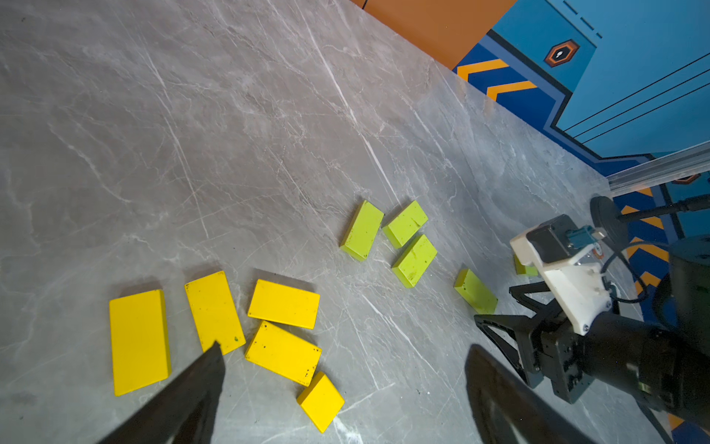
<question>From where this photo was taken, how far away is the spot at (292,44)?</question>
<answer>Around 0.327 metres.</answer>
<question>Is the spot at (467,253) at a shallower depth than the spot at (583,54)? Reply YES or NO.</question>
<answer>YES</answer>
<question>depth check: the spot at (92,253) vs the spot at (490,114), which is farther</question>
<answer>That would be the spot at (490,114).</answer>
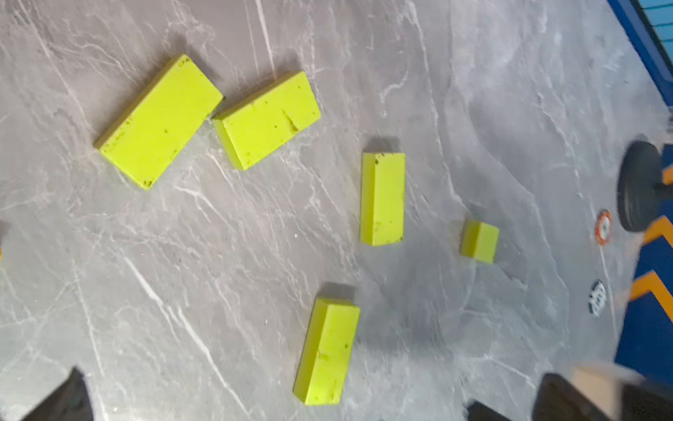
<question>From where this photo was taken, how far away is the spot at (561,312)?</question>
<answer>Around 0.540 metres.</answer>
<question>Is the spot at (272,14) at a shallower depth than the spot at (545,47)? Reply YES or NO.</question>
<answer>YES</answer>
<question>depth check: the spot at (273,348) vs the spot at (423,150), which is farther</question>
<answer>That would be the spot at (423,150).</answer>
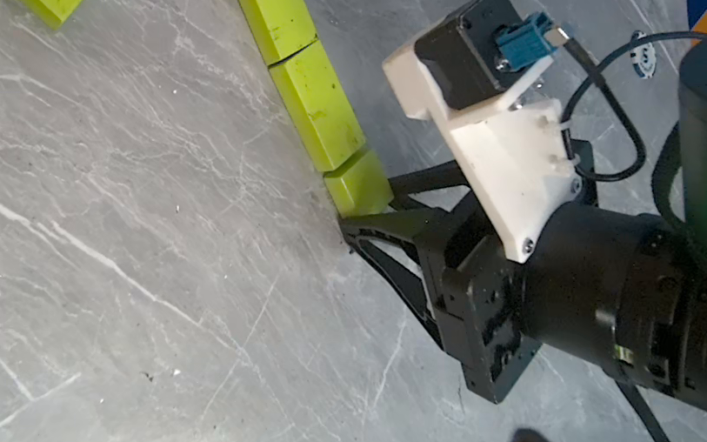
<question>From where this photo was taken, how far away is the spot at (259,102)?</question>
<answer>Around 0.296 metres.</answer>
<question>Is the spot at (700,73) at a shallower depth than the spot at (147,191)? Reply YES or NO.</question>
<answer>YES</answer>
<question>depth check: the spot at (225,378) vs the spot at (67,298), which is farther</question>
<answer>That would be the spot at (225,378).</answer>
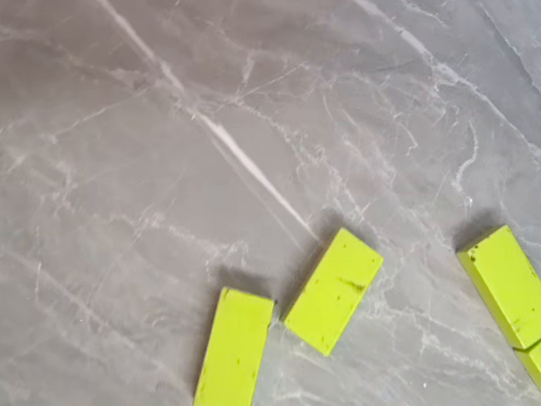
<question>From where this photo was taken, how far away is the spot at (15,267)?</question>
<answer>Around 0.266 metres.</answer>
